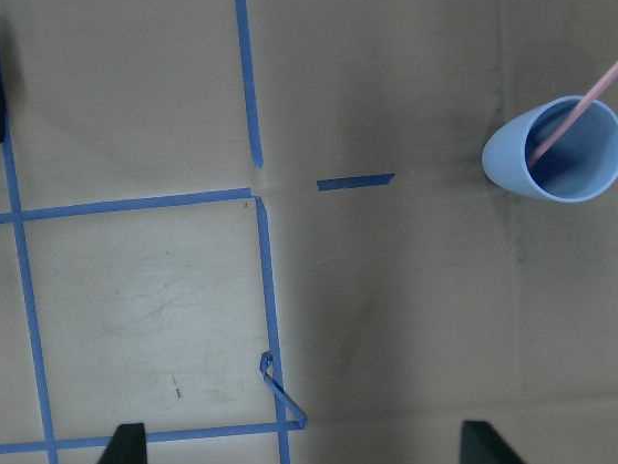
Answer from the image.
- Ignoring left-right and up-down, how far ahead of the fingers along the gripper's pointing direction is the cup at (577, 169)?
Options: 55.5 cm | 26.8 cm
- 26.8 cm
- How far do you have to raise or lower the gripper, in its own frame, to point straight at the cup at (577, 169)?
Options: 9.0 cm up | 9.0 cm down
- 9.0 cm up
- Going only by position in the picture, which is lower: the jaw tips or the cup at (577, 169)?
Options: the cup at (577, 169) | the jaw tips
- the jaw tips
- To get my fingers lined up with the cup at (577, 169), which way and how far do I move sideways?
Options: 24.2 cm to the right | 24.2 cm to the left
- 24.2 cm to the right
